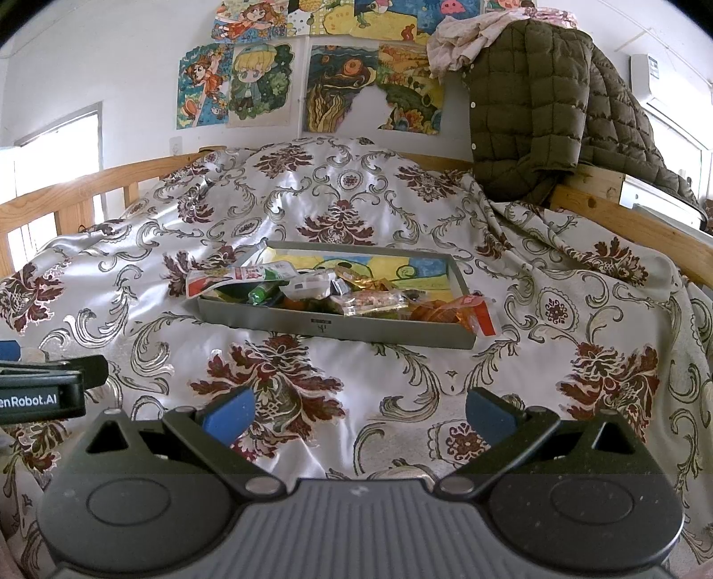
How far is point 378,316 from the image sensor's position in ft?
1.24

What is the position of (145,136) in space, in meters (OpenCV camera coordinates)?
(-0.946, -0.755, 1.074)

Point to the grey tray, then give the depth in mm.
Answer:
(334, 328), 374 mm

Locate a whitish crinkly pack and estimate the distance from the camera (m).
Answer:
(308, 285), 0.366 m

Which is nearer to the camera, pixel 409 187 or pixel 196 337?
pixel 196 337

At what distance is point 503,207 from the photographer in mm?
731

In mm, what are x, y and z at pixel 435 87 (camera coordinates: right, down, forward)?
(282, -837, 1025)

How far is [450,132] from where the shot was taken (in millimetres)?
1110

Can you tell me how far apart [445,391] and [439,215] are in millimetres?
516

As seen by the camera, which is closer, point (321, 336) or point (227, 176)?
point (321, 336)

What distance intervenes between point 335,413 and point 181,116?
4.534 ft

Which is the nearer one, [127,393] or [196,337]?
[127,393]

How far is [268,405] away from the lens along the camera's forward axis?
286mm

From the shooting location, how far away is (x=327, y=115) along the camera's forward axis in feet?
3.56

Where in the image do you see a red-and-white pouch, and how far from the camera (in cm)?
(232,278), 40.5 cm

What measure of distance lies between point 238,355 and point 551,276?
0.45 m

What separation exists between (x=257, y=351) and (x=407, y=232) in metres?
0.47

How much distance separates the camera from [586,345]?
357mm

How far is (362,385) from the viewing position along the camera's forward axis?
0.33 m

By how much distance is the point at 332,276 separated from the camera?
16.00 inches
